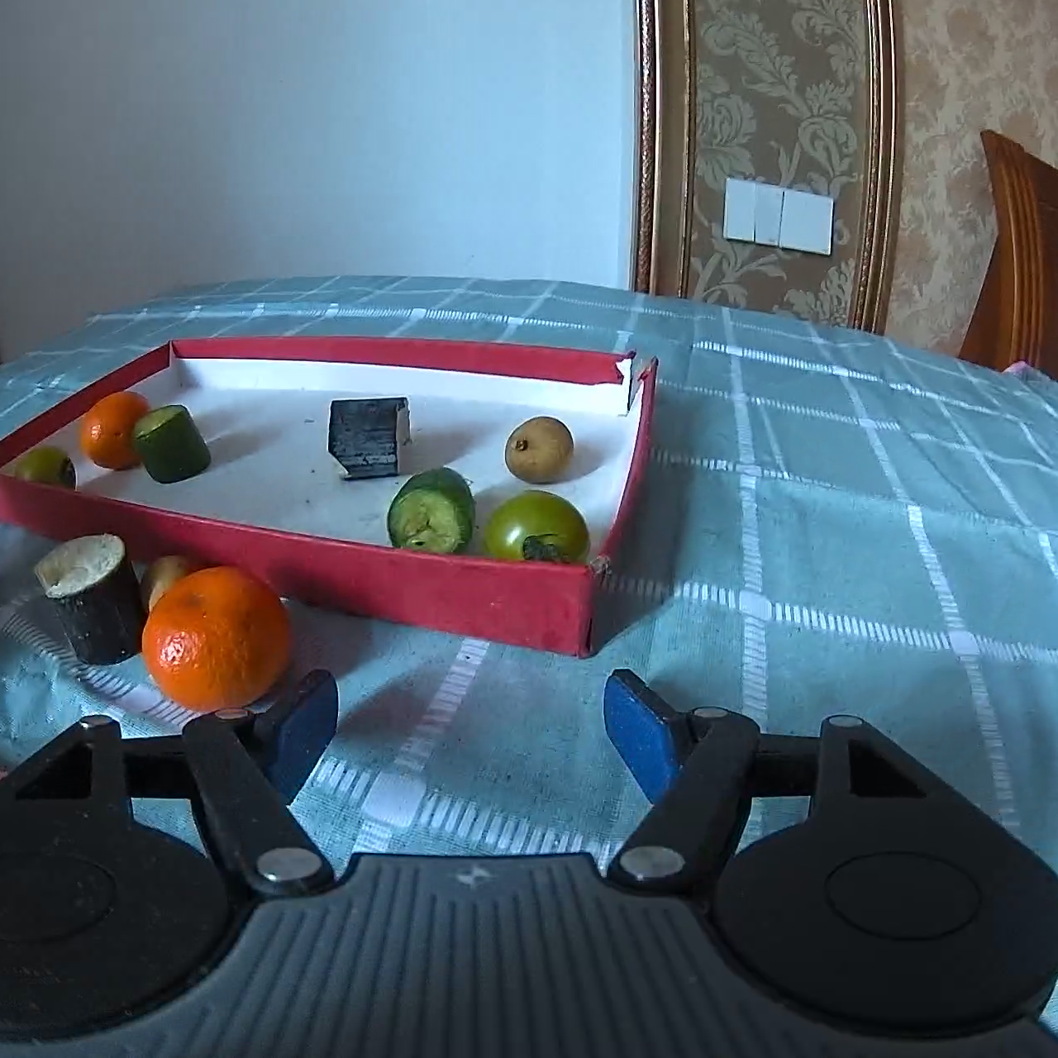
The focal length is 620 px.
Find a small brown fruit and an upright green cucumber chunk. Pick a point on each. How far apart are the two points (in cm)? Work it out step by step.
Small brown fruit: pixel (540, 449), depth ≈ 25.6 cm
Upright green cucumber chunk: pixel (172, 443), depth ≈ 26.9 cm
Difference in the image plane ≈ 17.1 cm
Depth difference = 26.9 − 25.6 = 1.3 cm
Distance = √(difference in the image plane² + depth difference²) = √(17.1² + 1.3²) = 17.1 cm
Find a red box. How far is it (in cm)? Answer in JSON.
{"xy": [279, 555], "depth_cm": 19.1}
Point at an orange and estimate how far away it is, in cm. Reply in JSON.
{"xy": [111, 428], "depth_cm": 27.6}
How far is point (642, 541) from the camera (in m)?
0.236
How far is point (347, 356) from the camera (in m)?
0.358
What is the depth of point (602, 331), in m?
0.476
